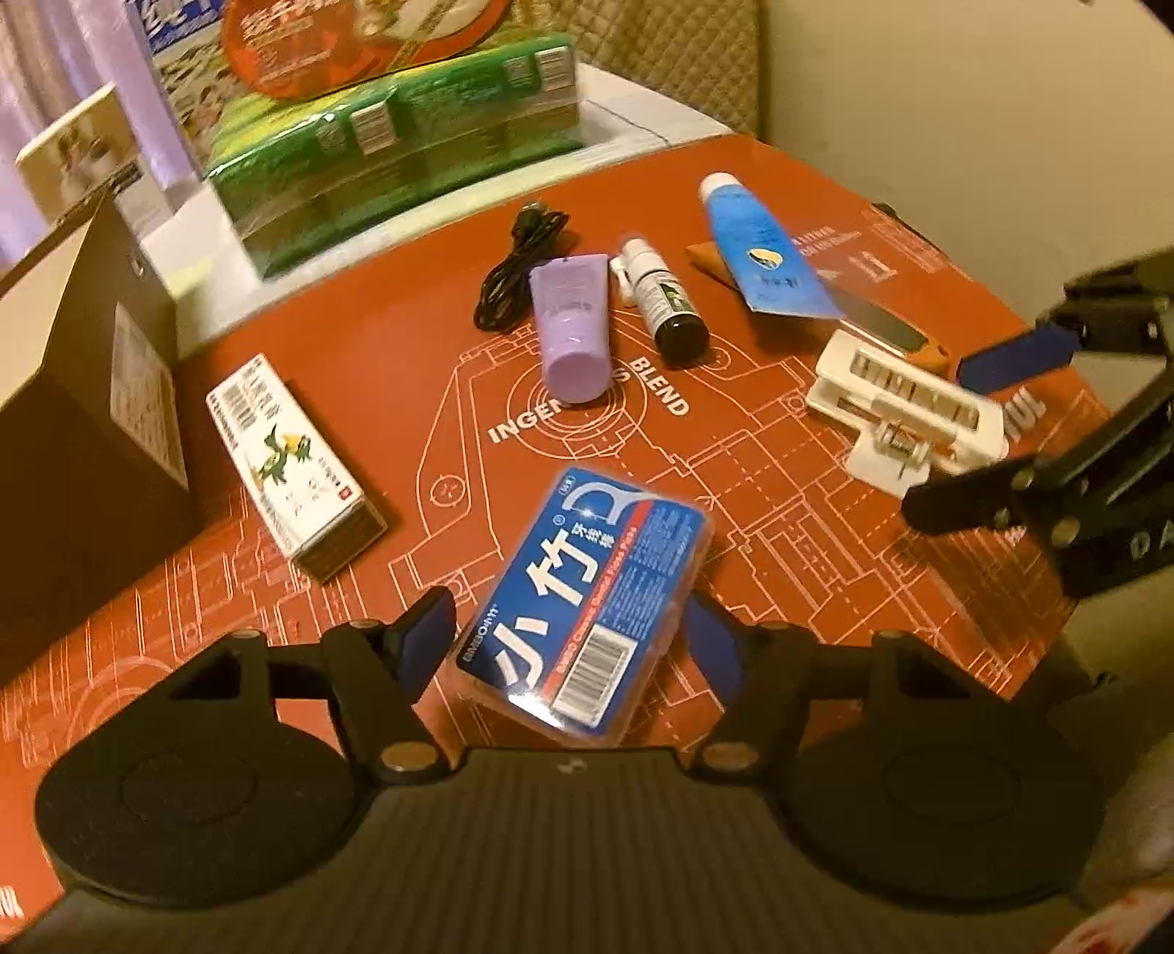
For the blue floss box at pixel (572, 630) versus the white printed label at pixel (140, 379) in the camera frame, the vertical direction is down.
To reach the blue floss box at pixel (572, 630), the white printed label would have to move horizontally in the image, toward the right.
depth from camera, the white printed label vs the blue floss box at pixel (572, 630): farther
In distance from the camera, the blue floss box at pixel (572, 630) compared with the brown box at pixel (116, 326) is closer.
